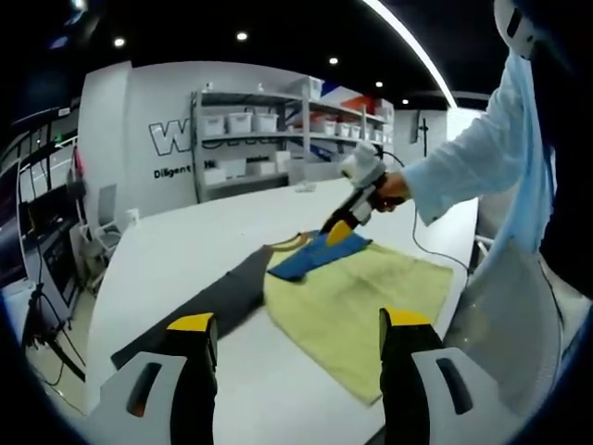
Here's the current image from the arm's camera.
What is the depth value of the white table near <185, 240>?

The depth is 56.5cm.

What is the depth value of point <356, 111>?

The depth is 318.6cm.

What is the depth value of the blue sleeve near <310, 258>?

The depth is 45.8cm.

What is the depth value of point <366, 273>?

The depth is 39.5cm.

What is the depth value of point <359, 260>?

The depth is 44.4cm.

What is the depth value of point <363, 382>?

The depth is 17.1cm.

